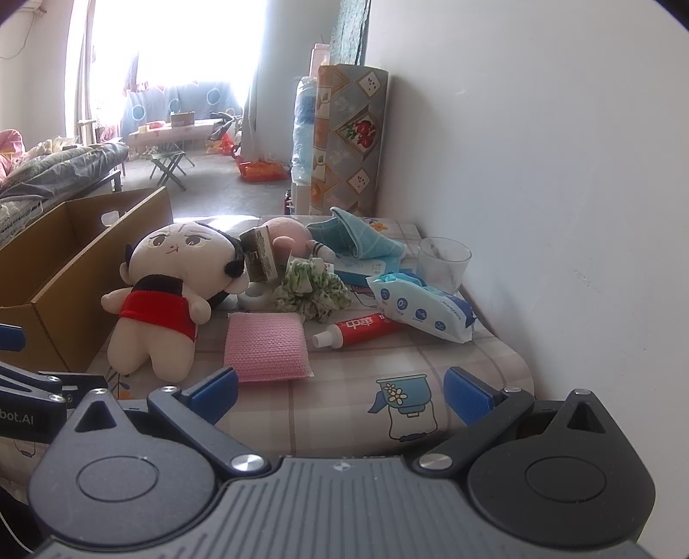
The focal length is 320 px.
Operator: What is the true 3D distance from the white wall seen at column 538, row 171 to the wipes pack seen at column 420, row 303, in cm?
Robot: About 22 cm
Operator: What is the true 3D distance from the surface at column 282, row 61 to the surface at column 204, row 39, in cm?
Robot: About 165 cm
Operator: What is the true 3D distance from the pink plush seen at column 286, row 234 to the toothpaste tube seen at column 359, row 329, in cm?
Robot: About 18 cm
Operator: What is the true 3D distance from the small brown box seen at column 258, row 255 to the green scrunchie seen at column 311, row 293, in cm?
Robot: About 9 cm
Operator: What is the true 3D distance from the blue cloth seen at column 357, row 239 to the surface at column 191, row 57, in cm?
Robot: About 393 cm
Operator: What is the true 3D distance from the surface at column 162, row 81 to the surface at column 320, row 143, in cm?
Robot: About 359 cm
Operator: How much more remote from the camera is the small brown box seen at column 258, row 255 than the toothpaste tube seen at column 359, row 329, in cm?
Robot: About 6 cm
